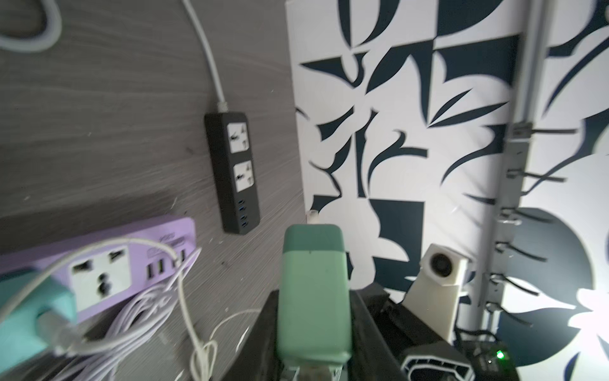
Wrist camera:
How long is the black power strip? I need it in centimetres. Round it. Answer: 16 cm
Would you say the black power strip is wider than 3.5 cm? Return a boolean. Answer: true
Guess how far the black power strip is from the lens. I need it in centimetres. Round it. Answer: 27 cm
